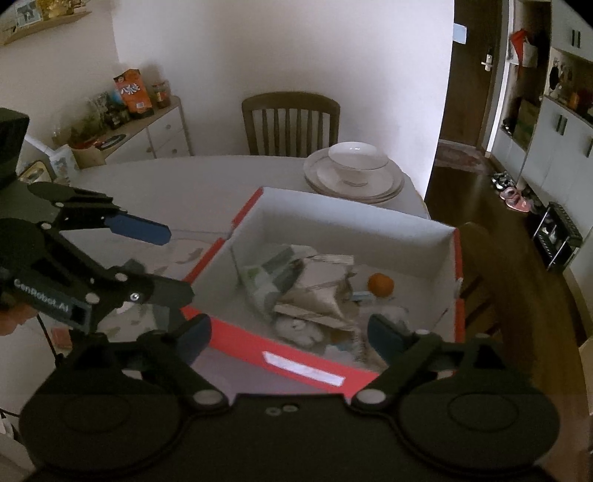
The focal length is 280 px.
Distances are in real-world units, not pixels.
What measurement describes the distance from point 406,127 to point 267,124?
655 mm

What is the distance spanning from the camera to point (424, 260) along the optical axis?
0.353 metres

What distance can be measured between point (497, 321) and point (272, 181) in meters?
0.531

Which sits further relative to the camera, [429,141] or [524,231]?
[524,231]

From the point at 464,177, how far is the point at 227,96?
2.024 m

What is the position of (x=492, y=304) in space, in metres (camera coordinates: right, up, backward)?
(0.359, -0.093, -0.391)

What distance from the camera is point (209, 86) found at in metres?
1.113

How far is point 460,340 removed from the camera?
20.7 centimetres

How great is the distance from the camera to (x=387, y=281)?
0.348m

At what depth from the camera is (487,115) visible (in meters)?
2.086

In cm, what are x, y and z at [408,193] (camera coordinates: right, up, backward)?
(25.0, 12.8, -54.5)

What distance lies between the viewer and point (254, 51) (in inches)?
38.07

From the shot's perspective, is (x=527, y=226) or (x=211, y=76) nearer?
(x=211, y=76)

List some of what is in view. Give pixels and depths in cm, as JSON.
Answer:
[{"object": "bowl", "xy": [353, 157], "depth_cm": 49.3}, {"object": "red box", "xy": [284, 352], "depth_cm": 22.6}, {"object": "orange", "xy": [380, 283], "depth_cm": 34.7}]

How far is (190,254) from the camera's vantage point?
44.9 cm

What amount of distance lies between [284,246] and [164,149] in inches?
40.83

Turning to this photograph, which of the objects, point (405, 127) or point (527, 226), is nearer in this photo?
point (405, 127)

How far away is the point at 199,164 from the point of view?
67.2 centimetres
